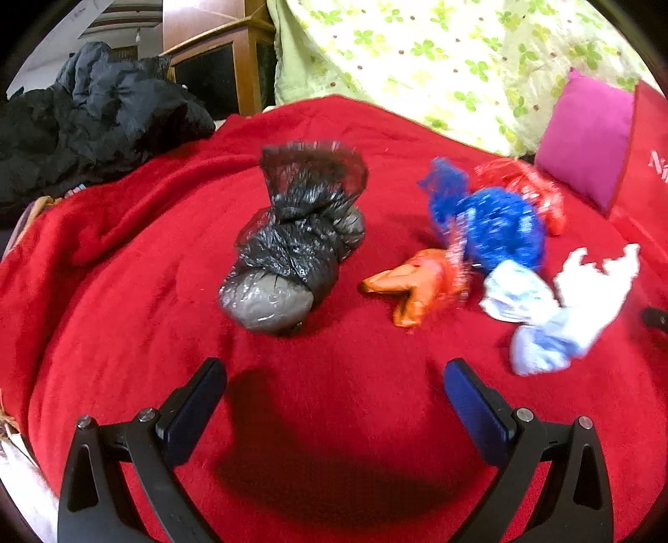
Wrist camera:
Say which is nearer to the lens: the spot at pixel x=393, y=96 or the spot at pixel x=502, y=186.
the spot at pixel x=502, y=186
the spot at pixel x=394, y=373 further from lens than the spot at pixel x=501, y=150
nope
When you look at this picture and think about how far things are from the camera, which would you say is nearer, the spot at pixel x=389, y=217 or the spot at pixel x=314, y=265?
the spot at pixel x=314, y=265
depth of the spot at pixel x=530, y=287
12 cm
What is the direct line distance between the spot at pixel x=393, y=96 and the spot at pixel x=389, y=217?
63 cm
